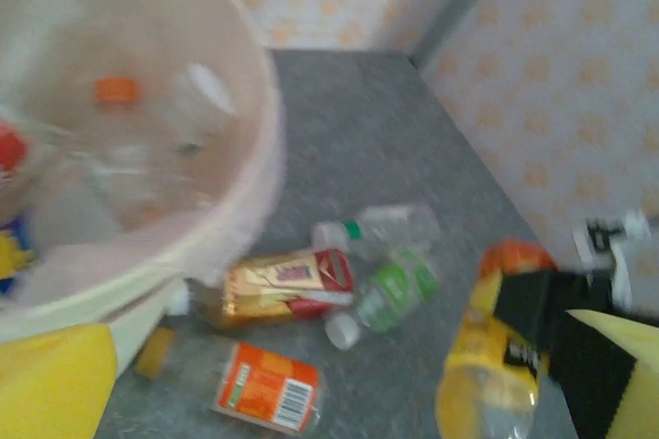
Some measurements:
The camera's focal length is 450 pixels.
1. Can I get the width of the white cap at pixel (344, 332), in m?
0.034 metres.
2. How far away does the white cap at pixel (344, 332) sit from the point where this was shot, in m?
0.450 metres.
3. how far is the red-orange label at pixel (270, 389) from the white cap at pixel (344, 332) in real life
Give it in m.
0.103 metres.
